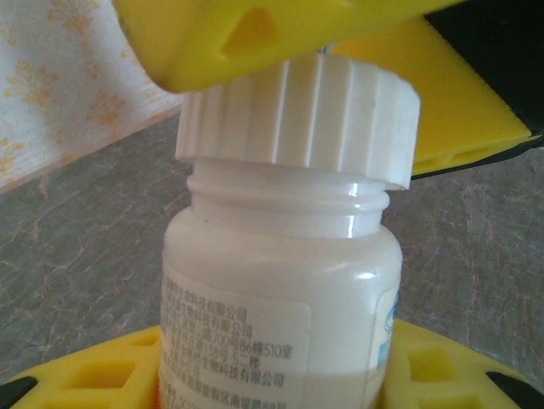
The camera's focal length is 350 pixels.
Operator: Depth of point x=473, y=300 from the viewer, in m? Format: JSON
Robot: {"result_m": 0.344}
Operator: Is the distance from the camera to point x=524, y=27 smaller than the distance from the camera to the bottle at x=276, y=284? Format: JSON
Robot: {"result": false}
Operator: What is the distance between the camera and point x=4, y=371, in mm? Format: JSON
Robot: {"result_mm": 271}
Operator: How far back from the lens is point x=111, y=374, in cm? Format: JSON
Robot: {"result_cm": 6.8}
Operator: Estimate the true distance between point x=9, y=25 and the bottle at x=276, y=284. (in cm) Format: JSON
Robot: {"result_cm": 43.6}
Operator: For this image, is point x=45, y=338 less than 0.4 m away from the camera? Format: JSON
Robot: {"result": true}
